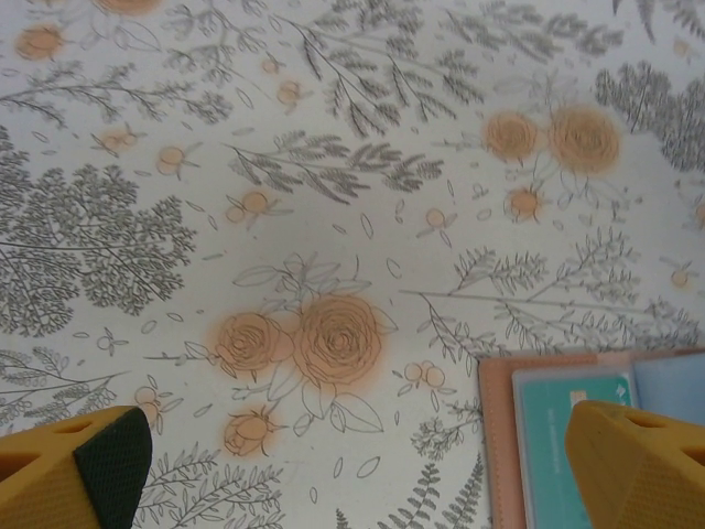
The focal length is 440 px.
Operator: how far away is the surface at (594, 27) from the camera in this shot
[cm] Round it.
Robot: The camera is 25 centimeters from the surface at (594, 27).
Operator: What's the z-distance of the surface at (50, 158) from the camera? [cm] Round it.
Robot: It's roughly 21 centimeters from the lens.
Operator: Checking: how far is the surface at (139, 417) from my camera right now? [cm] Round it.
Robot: I'd say 9 centimeters.
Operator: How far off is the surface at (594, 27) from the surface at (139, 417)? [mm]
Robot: Estimated: 303 millimeters.
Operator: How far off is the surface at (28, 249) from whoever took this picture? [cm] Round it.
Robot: Roughly 20 centimeters.
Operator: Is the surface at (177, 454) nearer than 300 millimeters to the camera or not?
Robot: Yep
